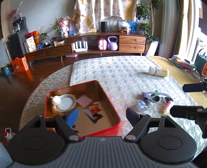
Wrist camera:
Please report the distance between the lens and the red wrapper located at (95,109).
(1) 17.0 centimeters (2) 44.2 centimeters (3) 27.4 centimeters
3
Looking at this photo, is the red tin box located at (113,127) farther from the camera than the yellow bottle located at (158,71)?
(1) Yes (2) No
2
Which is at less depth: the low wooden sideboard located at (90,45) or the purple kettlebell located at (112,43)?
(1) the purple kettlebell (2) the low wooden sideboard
1
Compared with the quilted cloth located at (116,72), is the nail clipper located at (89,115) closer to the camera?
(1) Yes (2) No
1
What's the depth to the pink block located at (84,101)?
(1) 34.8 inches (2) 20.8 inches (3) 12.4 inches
3
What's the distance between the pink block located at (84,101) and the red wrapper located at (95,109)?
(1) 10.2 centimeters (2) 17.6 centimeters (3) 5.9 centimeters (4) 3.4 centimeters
3
